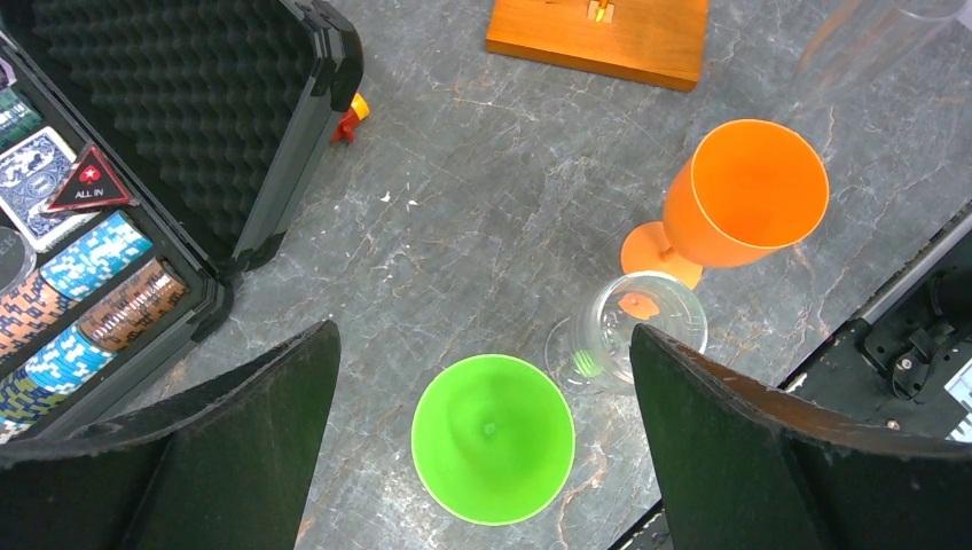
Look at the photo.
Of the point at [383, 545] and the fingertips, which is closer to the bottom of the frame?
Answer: the point at [383, 545]
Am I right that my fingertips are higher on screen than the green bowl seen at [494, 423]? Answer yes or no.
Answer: yes
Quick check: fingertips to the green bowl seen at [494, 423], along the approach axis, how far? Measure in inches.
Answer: 2.4
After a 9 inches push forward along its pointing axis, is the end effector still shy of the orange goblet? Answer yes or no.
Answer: no
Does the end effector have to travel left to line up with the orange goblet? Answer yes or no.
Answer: no
